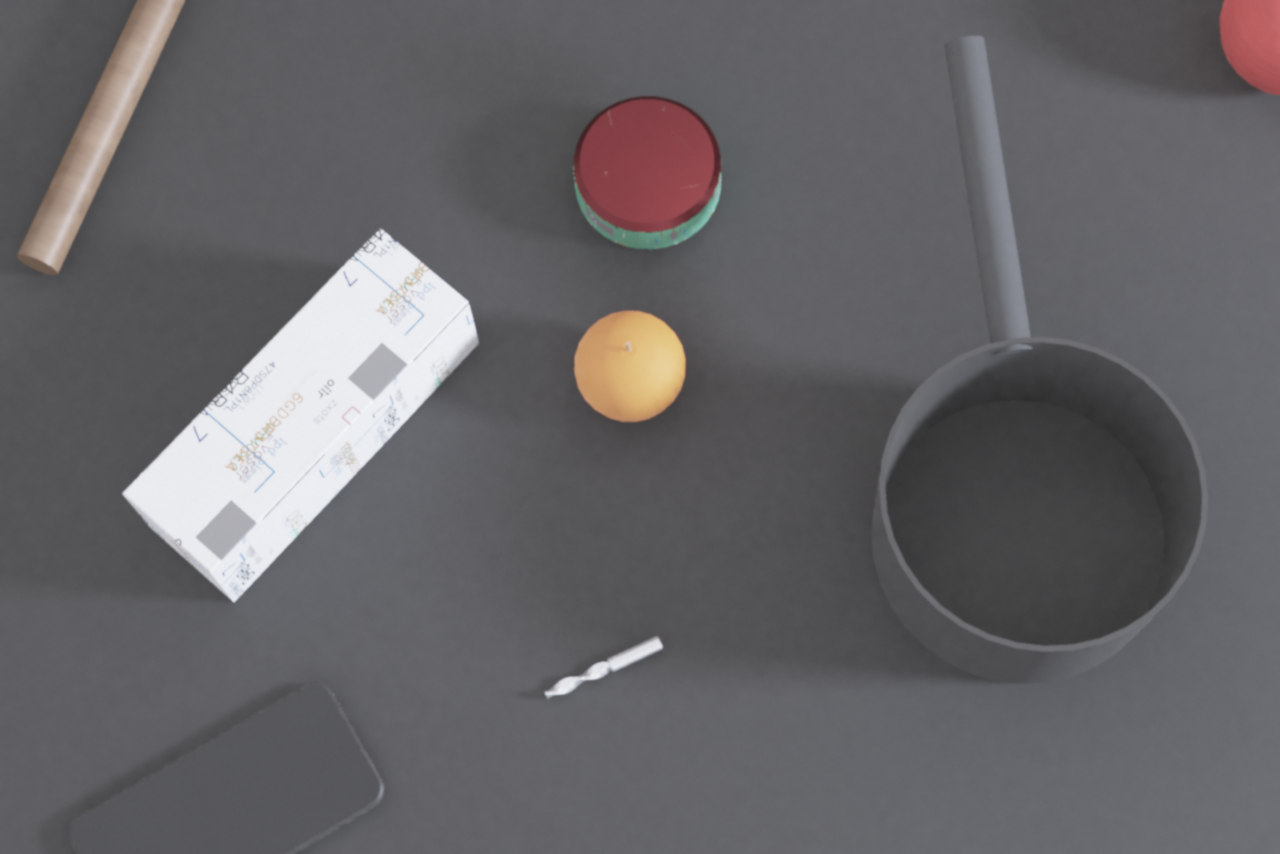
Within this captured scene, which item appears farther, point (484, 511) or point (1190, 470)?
point (484, 511)

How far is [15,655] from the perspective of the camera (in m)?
1.331

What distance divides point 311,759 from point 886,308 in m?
0.412

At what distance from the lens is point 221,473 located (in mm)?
1287

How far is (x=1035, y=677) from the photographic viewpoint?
129.6 cm

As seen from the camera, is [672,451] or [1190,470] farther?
[672,451]

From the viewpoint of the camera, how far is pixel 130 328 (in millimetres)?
1387

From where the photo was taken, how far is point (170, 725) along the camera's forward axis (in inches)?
51.85

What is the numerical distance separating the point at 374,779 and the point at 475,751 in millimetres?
57

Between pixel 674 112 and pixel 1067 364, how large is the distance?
27.1cm

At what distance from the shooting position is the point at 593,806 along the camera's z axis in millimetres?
1299

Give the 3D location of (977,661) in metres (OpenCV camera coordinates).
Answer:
(0.180, 0.125, 1.281)

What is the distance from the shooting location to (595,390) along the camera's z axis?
132.4 centimetres

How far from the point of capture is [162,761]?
1.311 m

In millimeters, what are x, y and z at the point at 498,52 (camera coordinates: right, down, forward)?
(-84, -224, 1435)
